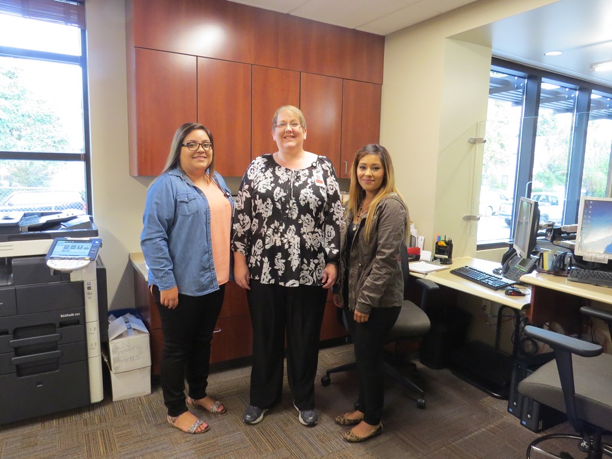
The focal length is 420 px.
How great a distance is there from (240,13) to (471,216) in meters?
2.20

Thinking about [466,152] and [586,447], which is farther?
[466,152]

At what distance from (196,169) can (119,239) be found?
1.23 metres

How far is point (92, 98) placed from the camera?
2715mm

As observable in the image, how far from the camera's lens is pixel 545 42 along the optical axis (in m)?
3.08

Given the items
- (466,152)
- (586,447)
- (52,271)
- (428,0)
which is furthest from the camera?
(466,152)

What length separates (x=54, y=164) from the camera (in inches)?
108

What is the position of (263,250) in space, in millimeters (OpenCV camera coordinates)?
(-202, 98, 1987)

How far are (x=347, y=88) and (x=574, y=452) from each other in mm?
2670

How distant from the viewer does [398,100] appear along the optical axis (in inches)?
129

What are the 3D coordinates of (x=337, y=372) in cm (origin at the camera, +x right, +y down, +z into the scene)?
(20, 93, 274)

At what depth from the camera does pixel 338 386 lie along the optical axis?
102 inches

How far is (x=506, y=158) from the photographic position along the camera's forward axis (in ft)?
11.9

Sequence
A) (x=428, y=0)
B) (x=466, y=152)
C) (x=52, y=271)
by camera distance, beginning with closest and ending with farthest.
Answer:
(x=52, y=271)
(x=428, y=0)
(x=466, y=152)

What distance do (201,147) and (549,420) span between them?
2255 mm

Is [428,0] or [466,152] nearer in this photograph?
[428,0]

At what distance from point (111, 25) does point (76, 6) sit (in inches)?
8.4

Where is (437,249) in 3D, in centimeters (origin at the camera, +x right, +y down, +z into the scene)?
(92, 14, 294)

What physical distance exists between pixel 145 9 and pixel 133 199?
47.0 inches

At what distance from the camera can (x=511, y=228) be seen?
379cm

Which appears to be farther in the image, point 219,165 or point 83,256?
point 219,165

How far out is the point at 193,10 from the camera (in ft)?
8.55

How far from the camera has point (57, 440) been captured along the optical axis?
2.03 meters
